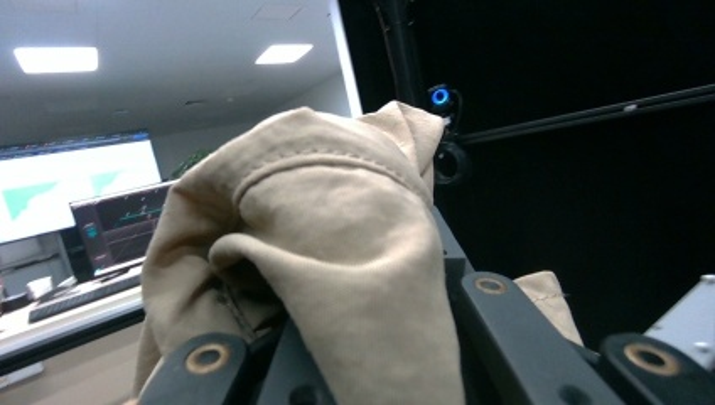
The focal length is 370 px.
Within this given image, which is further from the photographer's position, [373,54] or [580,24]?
[373,54]

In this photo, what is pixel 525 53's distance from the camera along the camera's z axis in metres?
1.19

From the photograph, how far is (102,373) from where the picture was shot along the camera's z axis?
4.158 feet

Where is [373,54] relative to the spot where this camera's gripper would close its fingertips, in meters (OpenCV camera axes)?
(0.061, -0.673, 1.528)

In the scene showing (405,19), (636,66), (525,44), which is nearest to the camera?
(636,66)

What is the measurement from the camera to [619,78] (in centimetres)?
100.2

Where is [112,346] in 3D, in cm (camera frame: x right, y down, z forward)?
(-87.5, 51.2, 129.2)

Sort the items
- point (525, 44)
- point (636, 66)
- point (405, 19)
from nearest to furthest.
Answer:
1. point (636, 66)
2. point (525, 44)
3. point (405, 19)

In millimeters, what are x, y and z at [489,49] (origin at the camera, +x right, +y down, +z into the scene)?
(467, -542, 1289)

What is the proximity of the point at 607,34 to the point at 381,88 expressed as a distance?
89.2 centimetres

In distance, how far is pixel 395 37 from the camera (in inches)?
62.05

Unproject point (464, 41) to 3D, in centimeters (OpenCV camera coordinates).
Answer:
(40.0, -60.5, 136.5)

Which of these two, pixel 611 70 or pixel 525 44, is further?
pixel 525 44

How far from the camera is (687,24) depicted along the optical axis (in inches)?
34.49

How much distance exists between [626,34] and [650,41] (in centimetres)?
6.0

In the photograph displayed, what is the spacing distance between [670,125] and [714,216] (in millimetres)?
249

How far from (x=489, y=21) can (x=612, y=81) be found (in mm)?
465

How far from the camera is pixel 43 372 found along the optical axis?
3.862 feet

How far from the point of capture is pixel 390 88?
1.69 m

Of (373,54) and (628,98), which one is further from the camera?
(373,54)

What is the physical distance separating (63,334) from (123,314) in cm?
15.2

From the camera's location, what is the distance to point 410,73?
5.209ft

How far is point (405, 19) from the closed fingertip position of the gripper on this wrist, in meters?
1.66

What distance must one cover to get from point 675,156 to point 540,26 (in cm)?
53.8

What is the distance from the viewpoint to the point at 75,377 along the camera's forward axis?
1.22 meters
